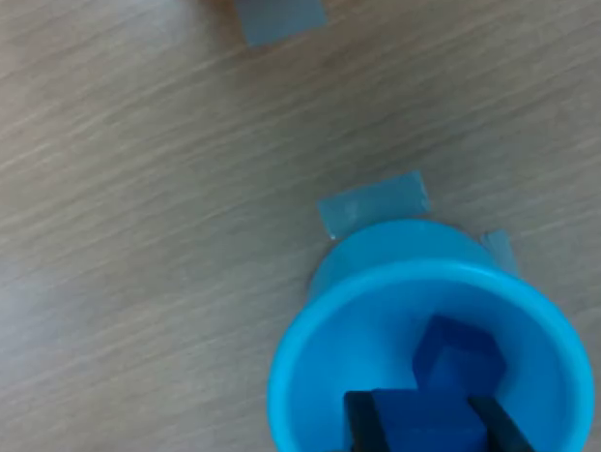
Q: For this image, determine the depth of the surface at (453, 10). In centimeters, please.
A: 21.8 centimeters
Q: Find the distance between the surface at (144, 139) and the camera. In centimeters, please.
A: 24.2 centimeters
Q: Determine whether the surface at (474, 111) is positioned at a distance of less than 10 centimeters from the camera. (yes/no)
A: no
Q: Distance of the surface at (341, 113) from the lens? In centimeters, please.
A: 23.3 centimeters
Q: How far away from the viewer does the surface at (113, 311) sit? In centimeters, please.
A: 26.7 centimeters
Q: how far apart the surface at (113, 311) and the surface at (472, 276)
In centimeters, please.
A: 16.7 centimeters
